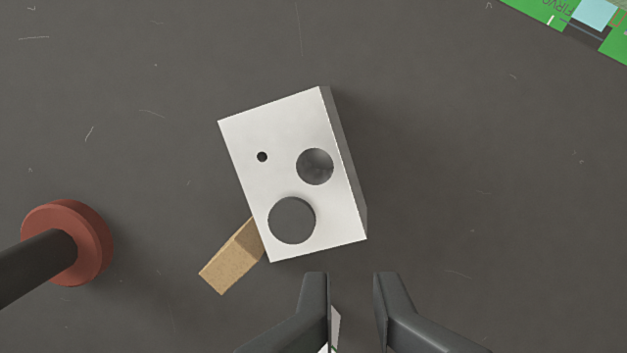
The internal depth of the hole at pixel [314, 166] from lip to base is 5.0 cm.
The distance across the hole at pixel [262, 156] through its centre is 0.8 cm.
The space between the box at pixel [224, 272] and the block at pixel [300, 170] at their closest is 0.6 cm.
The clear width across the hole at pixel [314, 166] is 2.7 cm.
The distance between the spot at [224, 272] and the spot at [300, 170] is 9.7 cm.
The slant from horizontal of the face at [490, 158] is 0 degrees.
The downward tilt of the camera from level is 74 degrees.
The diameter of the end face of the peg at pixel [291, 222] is 3.4 cm.
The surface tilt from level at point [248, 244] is 89 degrees.
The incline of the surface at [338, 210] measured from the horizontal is 0 degrees.
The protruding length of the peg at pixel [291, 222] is 0.7 cm.
